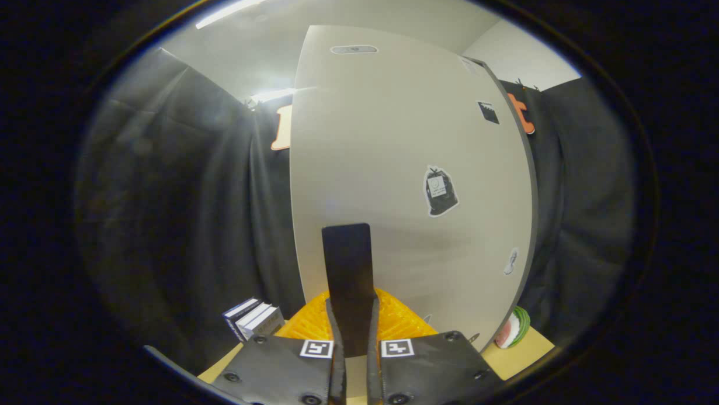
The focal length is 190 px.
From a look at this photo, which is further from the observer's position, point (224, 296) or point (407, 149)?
point (224, 296)

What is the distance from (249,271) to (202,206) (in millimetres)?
409

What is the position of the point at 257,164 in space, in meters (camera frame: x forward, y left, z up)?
(0.834, 0.502, 0.221)

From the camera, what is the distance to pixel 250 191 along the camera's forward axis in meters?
0.822

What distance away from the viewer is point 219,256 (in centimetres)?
61.4

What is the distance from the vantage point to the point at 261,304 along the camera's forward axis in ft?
1.484

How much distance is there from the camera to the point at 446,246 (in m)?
0.180

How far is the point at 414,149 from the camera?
0.174 metres

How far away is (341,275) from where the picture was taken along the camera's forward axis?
12.5 cm

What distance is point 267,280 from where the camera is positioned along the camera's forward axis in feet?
2.549

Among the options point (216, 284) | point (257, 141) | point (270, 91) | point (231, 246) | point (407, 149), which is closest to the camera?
point (407, 149)

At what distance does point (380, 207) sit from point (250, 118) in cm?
109.8

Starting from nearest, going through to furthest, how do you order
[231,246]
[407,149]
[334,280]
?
[334,280], [407,149], [231,246]

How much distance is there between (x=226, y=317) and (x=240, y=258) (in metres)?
0.417

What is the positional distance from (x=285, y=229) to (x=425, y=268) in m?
0.731

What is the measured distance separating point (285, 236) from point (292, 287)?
0.914 ft

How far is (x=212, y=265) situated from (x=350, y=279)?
772 millimetres

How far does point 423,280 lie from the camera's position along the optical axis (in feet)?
0.569

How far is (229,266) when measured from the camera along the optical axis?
65.3cm

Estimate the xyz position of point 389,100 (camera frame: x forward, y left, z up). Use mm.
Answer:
(171, -31, 122)

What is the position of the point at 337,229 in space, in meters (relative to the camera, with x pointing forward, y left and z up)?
(0.131, 0.015, -0.022)

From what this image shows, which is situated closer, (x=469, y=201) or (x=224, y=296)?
(x=469, y=201)
